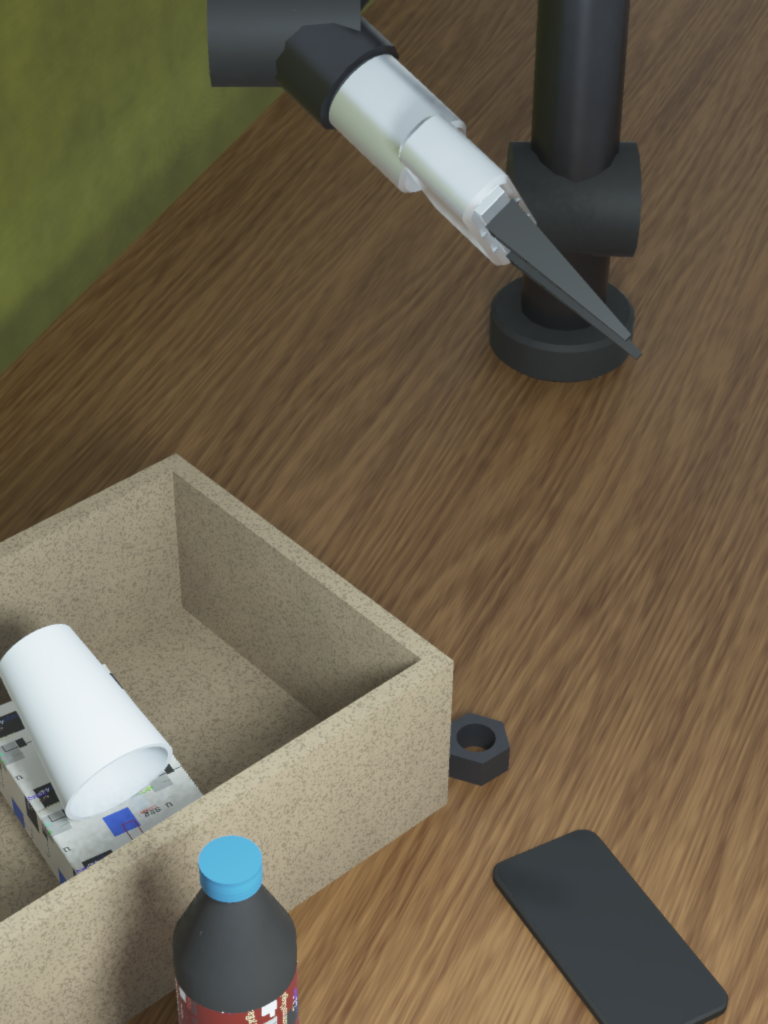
Query: The bottle at pixel (235, 944) and the cup at pixel (81, 723): which of them is farther from the lens?
Result: The cup.
Query: With the phone at pixel (607, 934) as zero, what's the depth of the surface at (203, 663)?
Result: Around 0.2 metres.
Query: How far is it from the bottle at pixel (235, 944) over to the nut at pixel (481, 737)?
Result: Around 0.3 metres.
Query: How far is the phone at pixel (607, 934) from the cup at pixel (81, 723)?
Result: Around 0.3 metres.
Query: Depth reading at the nut at pixel (481, 737)?
Result: Around 1.3 metres.
